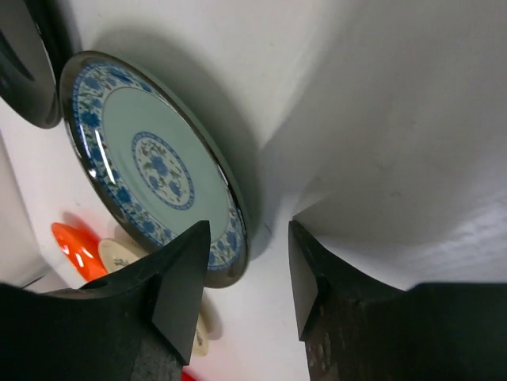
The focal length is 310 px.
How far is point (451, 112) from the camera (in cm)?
8.1
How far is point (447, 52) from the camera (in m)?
0.075
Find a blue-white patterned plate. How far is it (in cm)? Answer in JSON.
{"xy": [152, 166], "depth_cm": 19.0}
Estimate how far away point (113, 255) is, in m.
0.320
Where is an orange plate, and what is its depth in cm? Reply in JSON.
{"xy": [78, 245], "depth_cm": 37.1}
